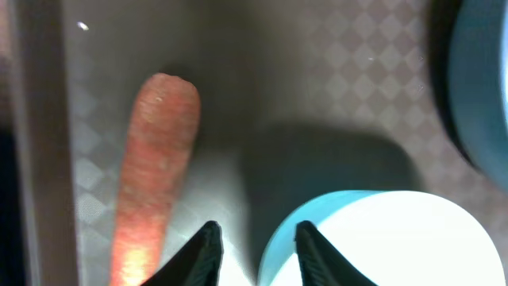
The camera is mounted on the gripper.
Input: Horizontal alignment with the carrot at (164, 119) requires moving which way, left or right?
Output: left
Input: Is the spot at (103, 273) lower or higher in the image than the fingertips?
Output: lower
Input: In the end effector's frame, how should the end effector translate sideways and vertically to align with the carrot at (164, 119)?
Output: left 1.4 inches, up 1.4 inches
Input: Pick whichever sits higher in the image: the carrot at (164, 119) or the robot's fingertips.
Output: the carrot at (164, 119)
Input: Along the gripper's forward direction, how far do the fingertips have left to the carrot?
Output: roughly 1.0 inches
